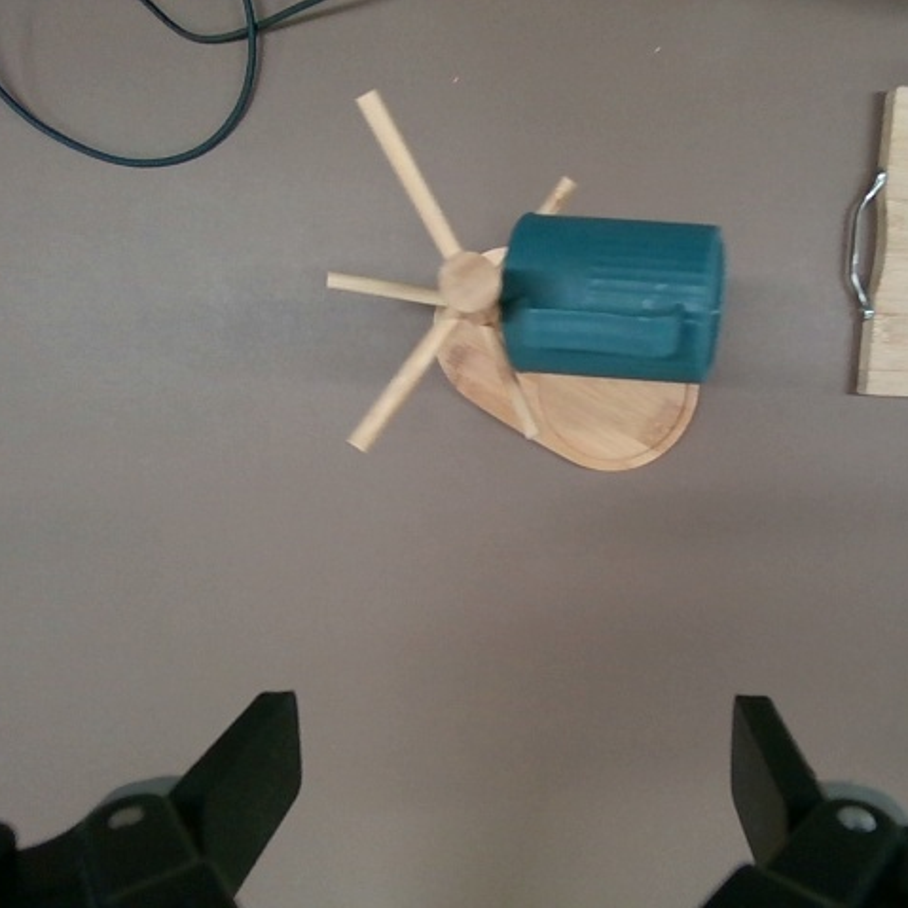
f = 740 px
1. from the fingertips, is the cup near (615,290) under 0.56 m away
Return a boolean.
True
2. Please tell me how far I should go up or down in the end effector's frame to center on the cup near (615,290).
0.125 m up
